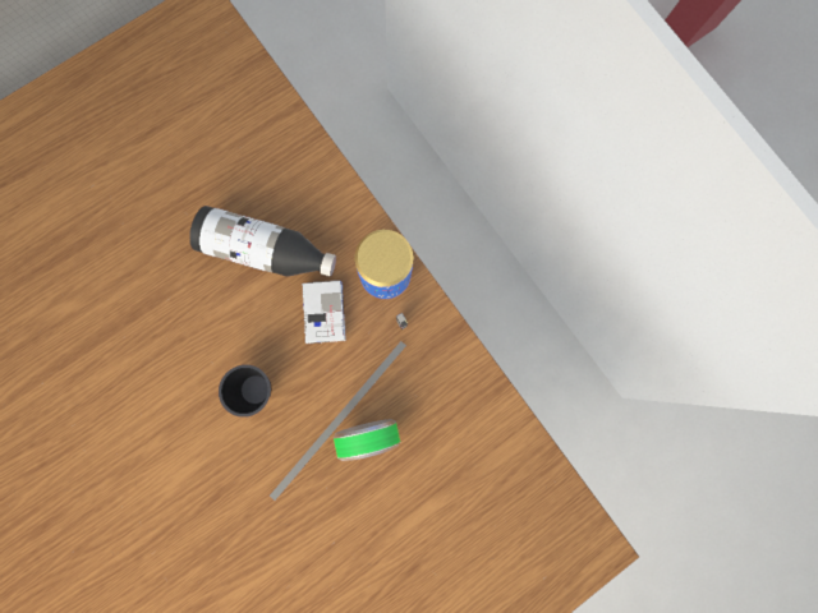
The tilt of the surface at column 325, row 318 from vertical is 90°.
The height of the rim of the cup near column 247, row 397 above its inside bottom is 0.054 m.
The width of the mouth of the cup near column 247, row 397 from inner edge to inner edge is 0.060 m.
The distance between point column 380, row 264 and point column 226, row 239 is 0.217 m.
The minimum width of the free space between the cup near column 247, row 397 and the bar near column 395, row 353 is 0.086 m.
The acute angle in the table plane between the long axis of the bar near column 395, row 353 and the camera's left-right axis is 50°.
